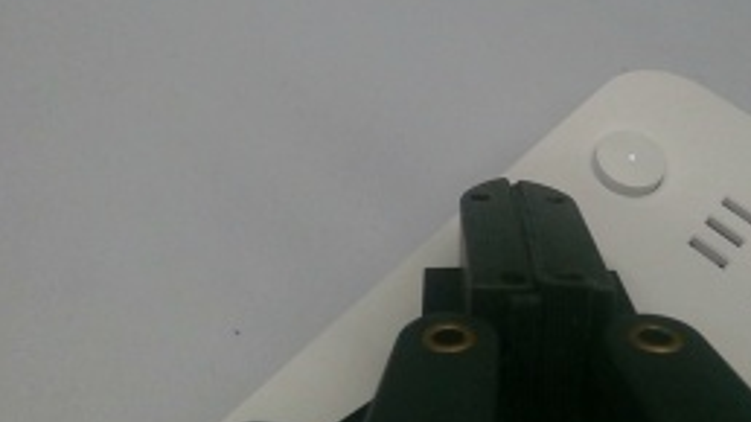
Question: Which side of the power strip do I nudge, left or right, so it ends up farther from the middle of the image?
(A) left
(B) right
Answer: A

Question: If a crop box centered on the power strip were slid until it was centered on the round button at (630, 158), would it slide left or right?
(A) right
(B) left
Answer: B

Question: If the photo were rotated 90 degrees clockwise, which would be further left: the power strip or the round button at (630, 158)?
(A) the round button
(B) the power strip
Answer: B

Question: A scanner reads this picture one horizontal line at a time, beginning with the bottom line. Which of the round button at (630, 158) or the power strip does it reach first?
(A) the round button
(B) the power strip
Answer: B

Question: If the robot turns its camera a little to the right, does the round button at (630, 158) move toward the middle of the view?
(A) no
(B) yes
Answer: B

